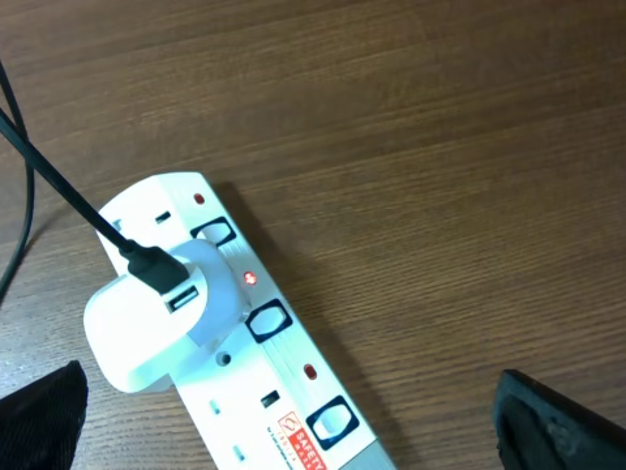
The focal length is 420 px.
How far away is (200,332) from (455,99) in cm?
20.2

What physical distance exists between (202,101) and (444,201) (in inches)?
6.54

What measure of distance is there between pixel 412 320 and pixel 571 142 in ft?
0.454

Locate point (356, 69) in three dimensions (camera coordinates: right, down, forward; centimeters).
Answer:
(2.8, -10.7, 27.5)

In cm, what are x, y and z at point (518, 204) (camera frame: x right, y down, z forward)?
(11.2, -1.7, 23.7)

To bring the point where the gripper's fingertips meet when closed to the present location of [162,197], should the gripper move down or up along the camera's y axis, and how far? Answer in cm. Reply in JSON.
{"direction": "up", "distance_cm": 5.5}

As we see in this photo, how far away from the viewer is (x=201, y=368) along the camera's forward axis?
19.4 cm

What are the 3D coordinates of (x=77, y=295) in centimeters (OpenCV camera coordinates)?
(-13.7, 3.5, 23.8)

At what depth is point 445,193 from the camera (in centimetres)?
24.2

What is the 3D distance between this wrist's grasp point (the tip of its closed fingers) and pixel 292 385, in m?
0.100

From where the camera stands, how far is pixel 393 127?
0.259 metres

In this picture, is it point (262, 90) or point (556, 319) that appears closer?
point (556, 319)

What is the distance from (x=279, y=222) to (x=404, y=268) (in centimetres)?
7.4

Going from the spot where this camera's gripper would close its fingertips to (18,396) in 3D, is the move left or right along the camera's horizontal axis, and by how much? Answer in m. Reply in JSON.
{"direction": "left", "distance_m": 0.047}

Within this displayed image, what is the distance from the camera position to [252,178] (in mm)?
254

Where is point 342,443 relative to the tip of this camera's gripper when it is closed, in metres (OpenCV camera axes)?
(0.018, 0.054, 0.086)

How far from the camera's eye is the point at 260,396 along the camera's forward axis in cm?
19.0

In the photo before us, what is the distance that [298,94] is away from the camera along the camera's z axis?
27.3cm

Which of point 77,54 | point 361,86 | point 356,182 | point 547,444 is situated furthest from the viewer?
point 77,54

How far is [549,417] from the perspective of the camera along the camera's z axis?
0.254ft

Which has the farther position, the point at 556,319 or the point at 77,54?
the point at 77,54

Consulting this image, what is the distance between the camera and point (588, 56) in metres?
0.265

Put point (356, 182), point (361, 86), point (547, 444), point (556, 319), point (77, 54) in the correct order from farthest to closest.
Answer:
point (77, 54) > point (361, 86) > point (356, 182) > point (556, 319) > point (547, 444)

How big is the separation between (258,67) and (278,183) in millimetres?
89

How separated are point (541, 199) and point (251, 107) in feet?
0.591

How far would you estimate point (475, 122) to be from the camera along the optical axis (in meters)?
0.256

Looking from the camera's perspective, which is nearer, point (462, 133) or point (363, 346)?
point (363, 346)
